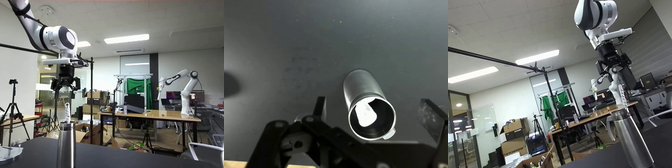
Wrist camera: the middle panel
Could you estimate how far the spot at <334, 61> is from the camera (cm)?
Around 51.7 cm
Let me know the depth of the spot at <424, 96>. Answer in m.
Around 0.538 m
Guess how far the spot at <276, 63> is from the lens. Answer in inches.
Around 20.6 in
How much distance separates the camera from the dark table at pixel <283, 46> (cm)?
Around 50.9 cm
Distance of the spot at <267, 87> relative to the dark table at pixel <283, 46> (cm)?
Around 13.9 cm
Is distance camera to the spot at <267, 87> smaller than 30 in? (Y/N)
Y
